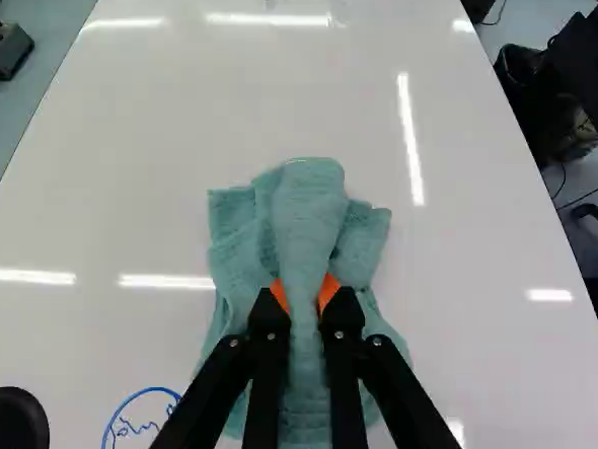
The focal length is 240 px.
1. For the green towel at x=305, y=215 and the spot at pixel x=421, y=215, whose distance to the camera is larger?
the spot at pixel x=421, y=215
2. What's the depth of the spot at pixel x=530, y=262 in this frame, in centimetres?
22.5 cm
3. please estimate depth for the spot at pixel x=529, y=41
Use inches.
67.2 in
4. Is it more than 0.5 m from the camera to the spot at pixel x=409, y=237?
no
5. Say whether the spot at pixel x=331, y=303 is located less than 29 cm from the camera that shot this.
yes
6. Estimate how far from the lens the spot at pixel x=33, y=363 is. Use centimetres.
18.9 cm
